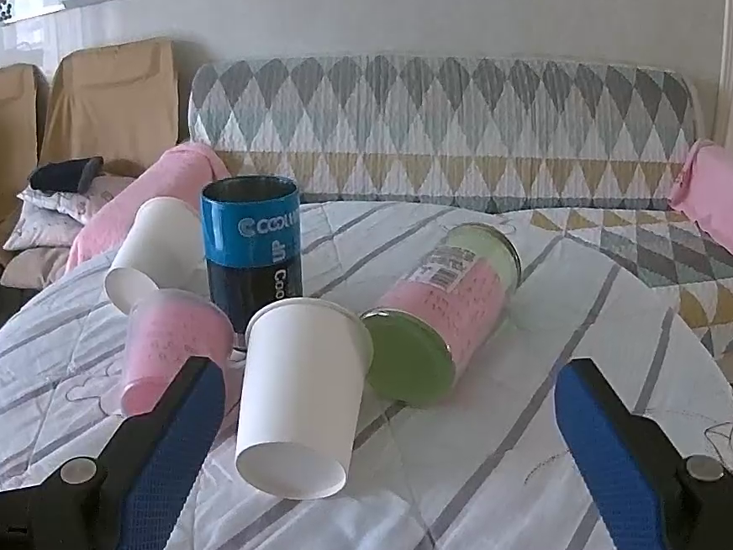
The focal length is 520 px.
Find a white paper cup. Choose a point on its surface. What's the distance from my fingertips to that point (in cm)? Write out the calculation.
Where the fingertips would meet: pixel (392, 375), depth ≈ 12.9 cm
White paper cup: pixel (310, 351), depth ≈ 24.6 cm
Forward = object depth − fingertip depth = 24.6 − 12.9 = 11.7 cm
Right of the fingertips ≈ -3.9 cm
Down from the fingertips ≈ 2.2 cm
Total distance = √(forward² + right² + down²) = √(11.7² + (-3.9)² + 2.2²) = 12.5 cm
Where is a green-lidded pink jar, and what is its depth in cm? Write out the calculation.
Position in the image: (436, 317)
Edges: (404, 277), (476, 350)
Size in the image = √((476 − 404)² + (350 − 277)²) = 103 px
Physical size ≈ 5.9 cm
Distance = focal length × physical size / size in the image = 520 × 5.9 / 103 = 29.8 cm
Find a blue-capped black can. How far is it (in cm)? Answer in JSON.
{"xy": [250, 214], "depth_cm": 29.7}
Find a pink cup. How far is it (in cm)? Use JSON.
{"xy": [170, 329], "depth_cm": 26.3}
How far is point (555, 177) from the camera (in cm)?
143.3
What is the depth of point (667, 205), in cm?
144.5
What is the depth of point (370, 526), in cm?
21.0
